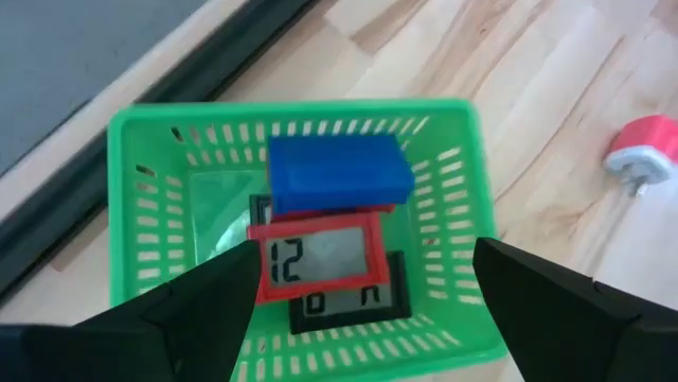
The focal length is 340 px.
the blue plastic rectangular clock length estimate: 6 cm
the blue plastic rectangular clock width across: 3 cm
measured distance the blue plastic rectangular clock at pixel (333,171) to the basket at pixel (186,149): 7 cm
